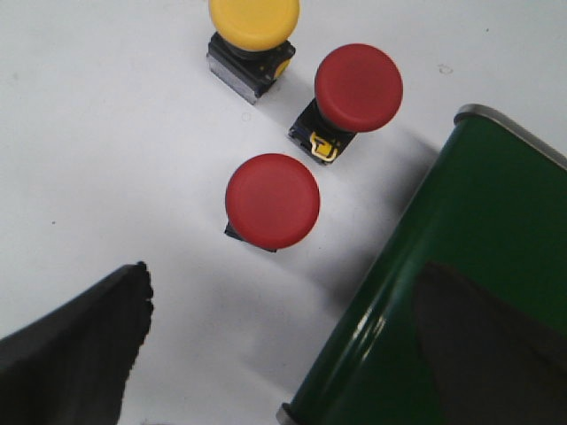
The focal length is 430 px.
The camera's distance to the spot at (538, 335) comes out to 7.7 centimeters.
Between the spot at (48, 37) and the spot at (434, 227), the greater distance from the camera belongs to the spot at (48, 37).
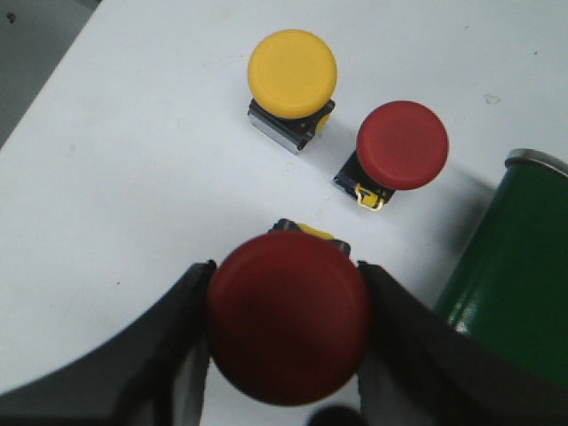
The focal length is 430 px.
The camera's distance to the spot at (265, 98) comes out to 18.4 centimeters.
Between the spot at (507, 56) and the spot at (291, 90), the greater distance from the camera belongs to the spot at (507, 56).
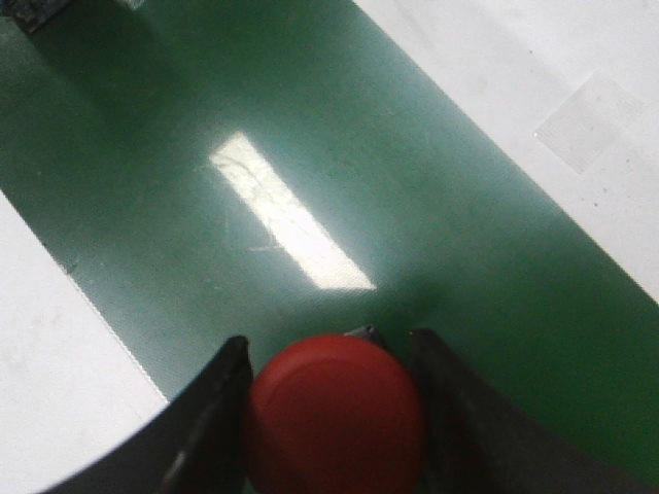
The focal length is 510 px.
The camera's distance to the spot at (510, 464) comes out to 6.5 centimeters.
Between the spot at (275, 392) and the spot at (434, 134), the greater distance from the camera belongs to the spot at (434, 134).
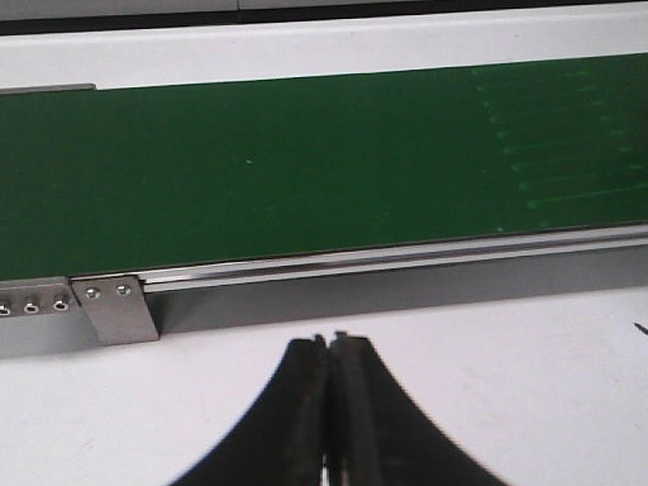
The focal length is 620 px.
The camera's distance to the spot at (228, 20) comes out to 57.9 centimeters.
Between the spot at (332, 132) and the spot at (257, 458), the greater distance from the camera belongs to the spot at (332, 132).
